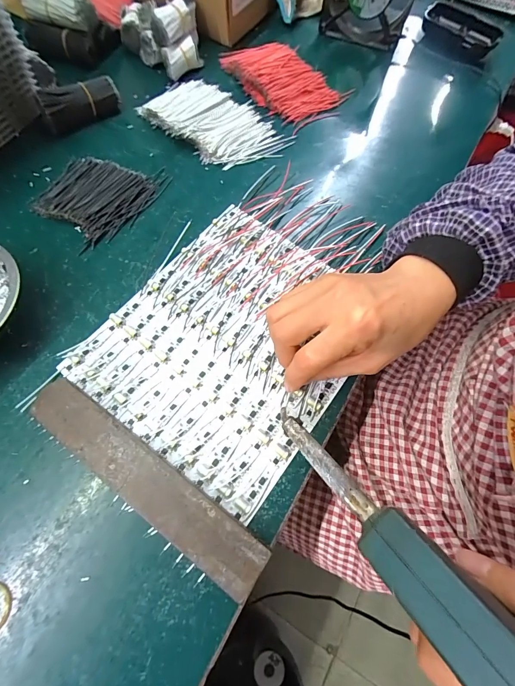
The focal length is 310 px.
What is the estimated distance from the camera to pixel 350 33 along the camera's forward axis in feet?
1.54

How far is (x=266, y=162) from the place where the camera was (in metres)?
0.37

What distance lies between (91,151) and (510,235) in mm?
432

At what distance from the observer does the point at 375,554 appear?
0.483ft

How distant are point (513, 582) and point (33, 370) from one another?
0.34m

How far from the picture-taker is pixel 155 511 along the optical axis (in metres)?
0.21

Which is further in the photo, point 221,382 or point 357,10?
point 357,10

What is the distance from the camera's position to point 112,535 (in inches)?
8.47

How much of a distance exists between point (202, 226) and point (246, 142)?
5.22 inches

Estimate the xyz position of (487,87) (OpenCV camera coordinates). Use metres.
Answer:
(0.324, -0.360, 0.442)

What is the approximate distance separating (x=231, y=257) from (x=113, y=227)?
0.13 metres

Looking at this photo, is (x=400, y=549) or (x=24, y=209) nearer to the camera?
(x=400, y=549)

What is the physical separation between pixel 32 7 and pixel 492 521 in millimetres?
764

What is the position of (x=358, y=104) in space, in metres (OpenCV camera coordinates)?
(0.134, -0.319, 0.420)

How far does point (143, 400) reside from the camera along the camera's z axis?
0.25m

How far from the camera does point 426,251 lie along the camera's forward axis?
0.26 metres

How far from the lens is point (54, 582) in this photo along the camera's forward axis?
203 millimetres

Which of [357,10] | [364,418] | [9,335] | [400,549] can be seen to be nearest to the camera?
[400,549]

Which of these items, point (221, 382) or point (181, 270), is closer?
point (221, 382)

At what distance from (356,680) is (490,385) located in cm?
91.0

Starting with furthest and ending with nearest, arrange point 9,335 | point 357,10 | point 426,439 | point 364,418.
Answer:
point 357,10 > point 364,418 > point 426,439 > point 9,335

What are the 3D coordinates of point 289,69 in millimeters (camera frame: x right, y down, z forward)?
(42, -355, 408)

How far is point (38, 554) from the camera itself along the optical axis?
8.28 inches
